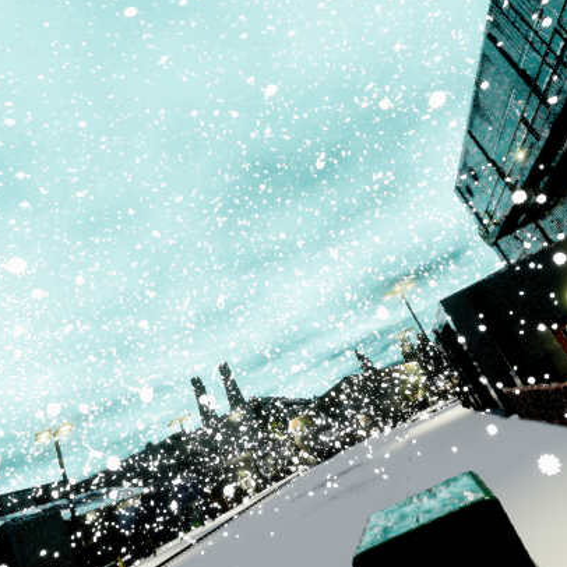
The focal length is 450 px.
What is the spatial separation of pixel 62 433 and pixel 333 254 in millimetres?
28289

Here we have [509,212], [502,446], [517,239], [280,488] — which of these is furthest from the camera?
[280,488]

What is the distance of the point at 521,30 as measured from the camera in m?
17.9

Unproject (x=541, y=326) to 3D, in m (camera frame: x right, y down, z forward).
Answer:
(7.02, 1.15, 11.98)

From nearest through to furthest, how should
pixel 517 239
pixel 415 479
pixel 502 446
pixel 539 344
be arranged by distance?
pixel 502 446 < pixel 415 479 < pixel 539 344 < pixel 517 239

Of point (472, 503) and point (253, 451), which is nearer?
point (472, 503)

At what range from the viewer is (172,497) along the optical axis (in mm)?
51550

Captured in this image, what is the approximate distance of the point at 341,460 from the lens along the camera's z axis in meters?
45.8

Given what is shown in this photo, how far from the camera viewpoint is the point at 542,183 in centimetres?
1931

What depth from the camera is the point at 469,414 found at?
24.8 m

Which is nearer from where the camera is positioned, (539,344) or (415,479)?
(415,479)

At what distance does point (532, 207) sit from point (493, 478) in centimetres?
1700

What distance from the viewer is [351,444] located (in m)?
74.7

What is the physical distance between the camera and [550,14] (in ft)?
52.9

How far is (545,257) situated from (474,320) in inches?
150

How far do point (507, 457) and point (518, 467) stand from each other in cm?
139

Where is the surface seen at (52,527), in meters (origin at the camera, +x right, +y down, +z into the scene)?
(-9.39, 9.93, 18.69)

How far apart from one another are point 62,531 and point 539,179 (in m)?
24.7

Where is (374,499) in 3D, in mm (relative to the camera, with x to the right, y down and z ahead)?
(3027, 7065, 14711)

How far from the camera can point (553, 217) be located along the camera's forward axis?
2322cm

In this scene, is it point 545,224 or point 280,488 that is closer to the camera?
point 545,224

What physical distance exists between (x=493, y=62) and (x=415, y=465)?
1840 centimetres

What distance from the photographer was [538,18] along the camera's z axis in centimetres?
1674
